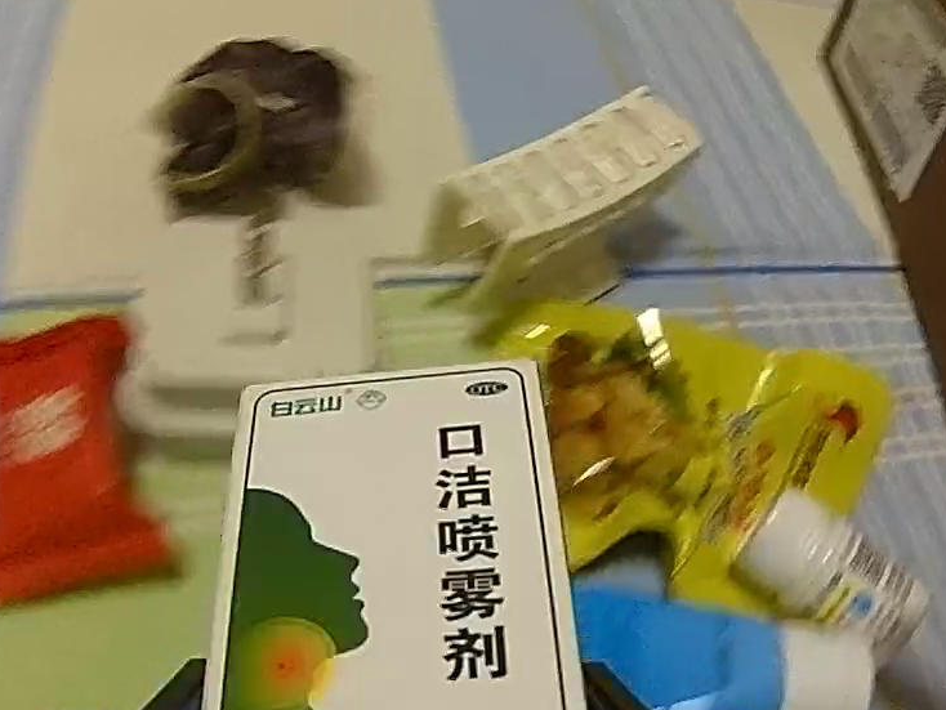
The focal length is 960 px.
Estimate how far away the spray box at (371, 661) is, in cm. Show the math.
Real size ≈ 5.4 cm
Edge pixels: (209, 659), (579, 665)
Size in pixels = √((579 - 209)² + (665 - 659)²) = 370 px
Depth = focal length · real size / size in pixels = 960 · 5.4 / 370 = 14.0 cm
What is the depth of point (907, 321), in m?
0.300
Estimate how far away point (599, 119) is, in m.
0.267
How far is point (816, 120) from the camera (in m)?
0.357
